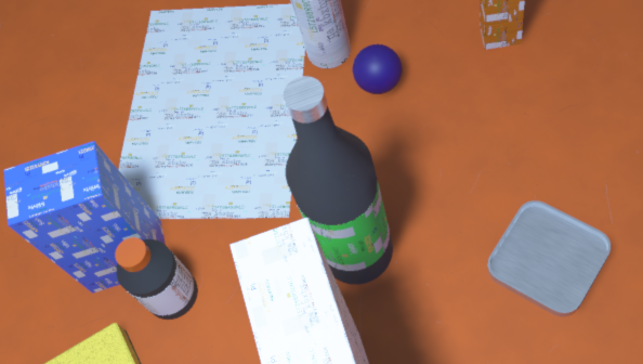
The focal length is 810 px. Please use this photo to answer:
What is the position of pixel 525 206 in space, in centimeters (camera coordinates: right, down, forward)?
(21.2, 2.5, 83.2)

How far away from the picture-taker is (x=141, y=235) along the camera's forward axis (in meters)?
0.81

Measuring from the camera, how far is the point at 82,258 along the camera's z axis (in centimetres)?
81.1

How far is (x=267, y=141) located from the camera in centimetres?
93.4

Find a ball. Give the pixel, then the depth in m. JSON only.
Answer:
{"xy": [377, 68], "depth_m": 0.892}

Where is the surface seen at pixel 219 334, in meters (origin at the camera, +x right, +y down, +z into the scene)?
(-0.105, 0.157, 0.836)

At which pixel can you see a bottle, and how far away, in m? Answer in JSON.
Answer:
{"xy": [155, 277], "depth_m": 0.778}

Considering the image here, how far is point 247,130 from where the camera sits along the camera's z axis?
0.95m

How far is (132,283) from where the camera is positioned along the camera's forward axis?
2.551 feet

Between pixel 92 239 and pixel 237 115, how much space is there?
25.1 centimetres

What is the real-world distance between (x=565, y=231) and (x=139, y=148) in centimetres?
49.4

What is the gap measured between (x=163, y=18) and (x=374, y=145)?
0.34m

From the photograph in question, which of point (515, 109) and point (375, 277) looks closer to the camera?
point (375, 277)

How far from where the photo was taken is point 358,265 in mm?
791

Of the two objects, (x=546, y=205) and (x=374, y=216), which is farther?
(x=546, y=205)

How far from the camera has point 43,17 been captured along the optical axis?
1.08 m

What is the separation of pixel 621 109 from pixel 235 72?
45.1cm

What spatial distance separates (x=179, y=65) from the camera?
100.7 centimetres

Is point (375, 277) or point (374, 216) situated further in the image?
point (375, 277)
